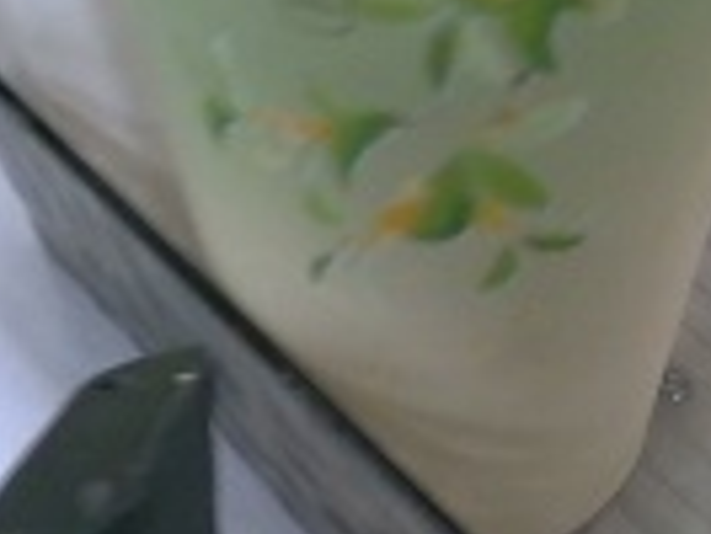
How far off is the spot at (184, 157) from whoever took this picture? It's about 145 millimeters away.
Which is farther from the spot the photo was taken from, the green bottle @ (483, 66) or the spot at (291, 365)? Looks like the spot at (291, 365).
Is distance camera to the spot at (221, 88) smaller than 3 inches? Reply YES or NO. NO
